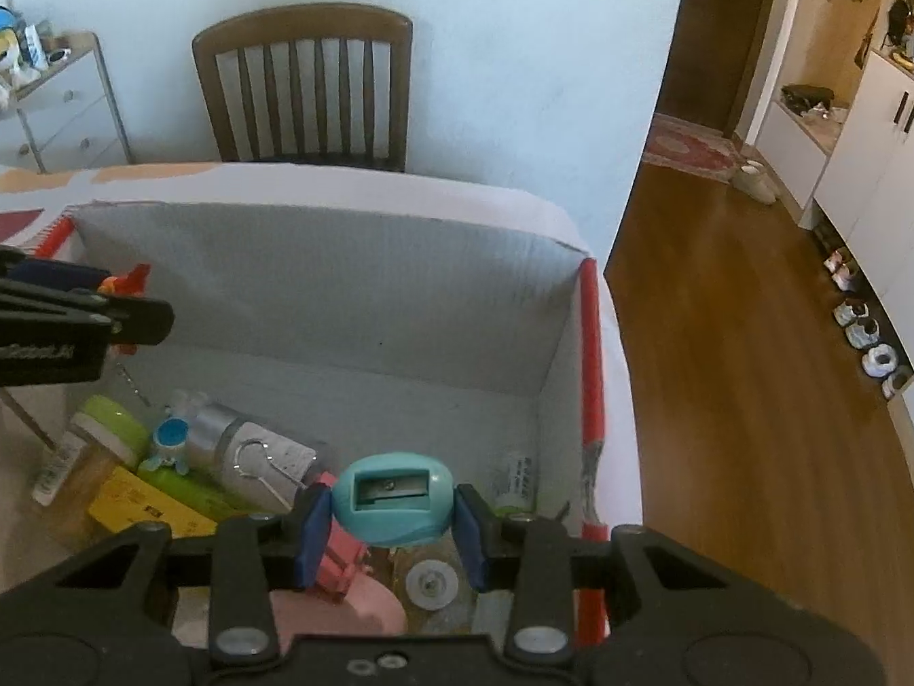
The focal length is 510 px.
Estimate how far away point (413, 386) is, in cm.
28.9
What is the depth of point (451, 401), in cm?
28.4
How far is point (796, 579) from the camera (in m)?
0.869
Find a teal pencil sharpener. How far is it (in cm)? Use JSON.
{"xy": [390, 500], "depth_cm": 13.8}
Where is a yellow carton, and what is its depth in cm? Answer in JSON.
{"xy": [126, 500], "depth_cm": 21.5}
